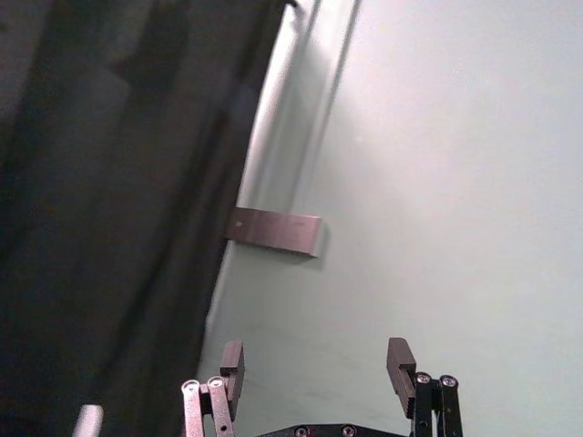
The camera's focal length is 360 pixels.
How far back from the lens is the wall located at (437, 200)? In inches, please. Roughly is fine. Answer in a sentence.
From the lens, the wall located at (437, 200) is about 28 in away.

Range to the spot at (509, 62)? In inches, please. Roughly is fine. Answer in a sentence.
The spot at (509, 62) is at a depth of 28 in.

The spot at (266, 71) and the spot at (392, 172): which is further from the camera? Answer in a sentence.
Of the spot at (266, 71) and the spot at (392, 172), the one with the larger depth is the spot at (266, 71).

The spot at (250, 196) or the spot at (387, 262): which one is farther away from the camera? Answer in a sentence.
Of the spot at (250, 196) and the spot at (387, 262), the camera is farther from the spot at (250, 196).

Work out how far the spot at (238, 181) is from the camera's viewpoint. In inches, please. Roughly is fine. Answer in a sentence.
The spot at (238, 181) lies at roughly 38 in from the camera.

